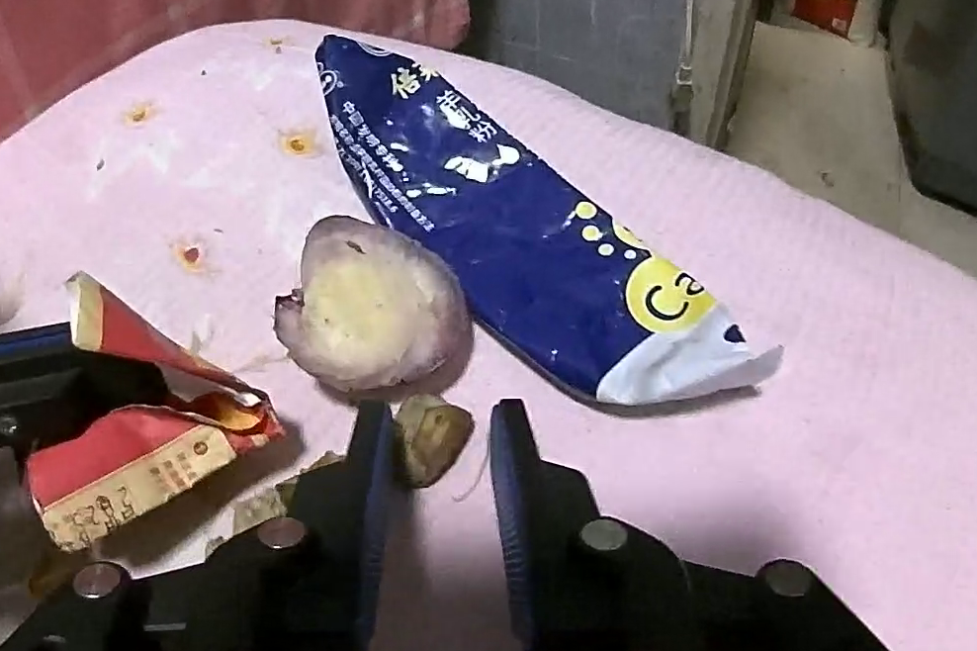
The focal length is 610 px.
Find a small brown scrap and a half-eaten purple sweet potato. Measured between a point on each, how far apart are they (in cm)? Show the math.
Small brown scrap: at (432, 438), depth ≈ 12.1 cm
Half-eaten purple sweet potato: at (373, 305), depth ≈ 13.8 cm
Gap in the image plane ≈ 3.0 cm
Depth gap = 13.8 - 12.1 = 1.7 cm
Total distance = sqrt(gap in the image plane^2 + depth gap^2) = sqrt(3.0^2 + 1.7^2) = 3.4 cm
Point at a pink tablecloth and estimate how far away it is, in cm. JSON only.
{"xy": [884, 394], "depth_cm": 11.4}
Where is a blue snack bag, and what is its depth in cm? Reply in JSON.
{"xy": [518, 245], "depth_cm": 14.9}
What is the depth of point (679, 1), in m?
0.504
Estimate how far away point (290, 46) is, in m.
0.222
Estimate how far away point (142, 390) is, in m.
0.113
